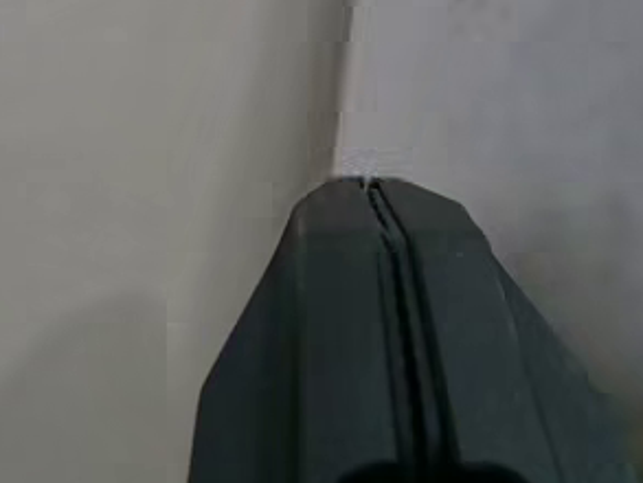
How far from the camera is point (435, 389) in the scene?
6.6 centimetres

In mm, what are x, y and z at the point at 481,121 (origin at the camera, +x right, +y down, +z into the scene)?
(21, -15, 111)

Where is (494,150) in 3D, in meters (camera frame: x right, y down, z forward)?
(0.021, -0.011, 0.107)

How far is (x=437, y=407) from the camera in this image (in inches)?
2.56

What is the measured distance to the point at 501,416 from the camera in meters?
0.065

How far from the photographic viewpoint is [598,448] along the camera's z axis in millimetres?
65

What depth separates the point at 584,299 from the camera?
0.299ft

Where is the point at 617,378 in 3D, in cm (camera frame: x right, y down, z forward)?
(2.9, 1.3, 8.6)

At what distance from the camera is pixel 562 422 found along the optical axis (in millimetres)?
66

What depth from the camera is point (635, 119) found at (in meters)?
0.091

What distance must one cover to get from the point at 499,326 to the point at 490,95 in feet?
0.157

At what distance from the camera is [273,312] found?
0.231 ft

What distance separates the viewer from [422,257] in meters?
0.074
